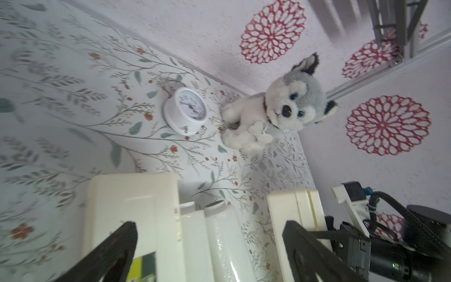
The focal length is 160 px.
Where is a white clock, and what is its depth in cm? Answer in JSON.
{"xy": [185, 107], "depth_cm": 32.0}
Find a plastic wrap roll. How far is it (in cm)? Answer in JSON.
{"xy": [232, 266], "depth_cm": 22.5}
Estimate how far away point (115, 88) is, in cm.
28.3
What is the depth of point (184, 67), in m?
0.426
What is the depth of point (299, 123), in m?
0.315
